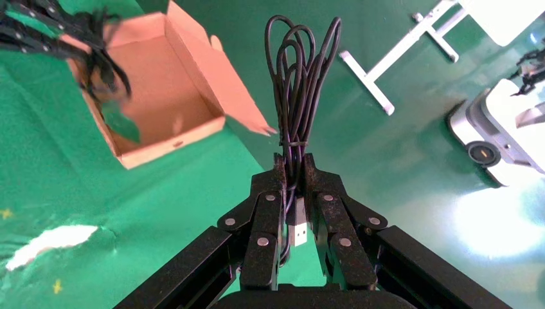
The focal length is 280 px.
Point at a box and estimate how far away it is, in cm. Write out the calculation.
Location: (189, 90)
Edge pixels: (121, 24), (193, 142)
Span in the image = √((193 - 121)² + (142 - 24)²) = 138 px
Physical span ≈ 25.2 cm
Depth = focal length × physical span / span in the image = 280 × 25.2 / 138 = 51.1 cm
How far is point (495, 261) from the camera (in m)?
1.592
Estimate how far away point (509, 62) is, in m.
2.387
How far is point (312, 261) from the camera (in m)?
0.503
